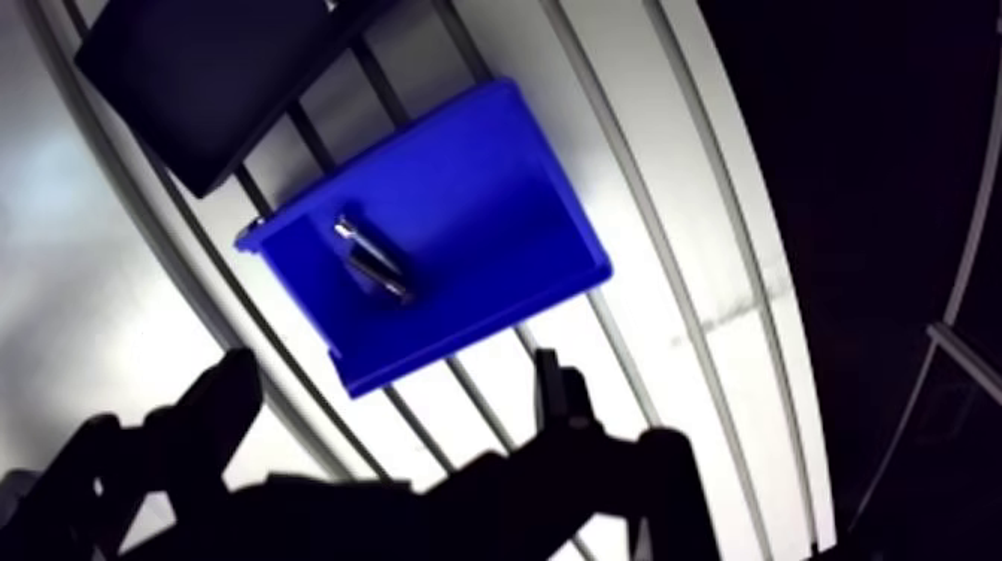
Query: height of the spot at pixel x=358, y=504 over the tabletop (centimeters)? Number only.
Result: 23.5
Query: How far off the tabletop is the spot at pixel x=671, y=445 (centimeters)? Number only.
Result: 21.9
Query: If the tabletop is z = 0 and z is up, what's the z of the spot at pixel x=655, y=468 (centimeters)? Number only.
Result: 22.6
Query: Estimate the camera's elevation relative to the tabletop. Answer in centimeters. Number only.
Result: 30.7
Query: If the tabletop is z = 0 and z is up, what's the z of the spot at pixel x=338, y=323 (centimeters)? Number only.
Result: 1.9
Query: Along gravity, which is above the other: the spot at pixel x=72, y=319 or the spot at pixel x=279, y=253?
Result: spot at pixel x=279, y=253
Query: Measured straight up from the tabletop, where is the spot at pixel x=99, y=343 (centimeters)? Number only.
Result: 0.0
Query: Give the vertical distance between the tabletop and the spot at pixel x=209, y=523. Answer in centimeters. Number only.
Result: 24.9
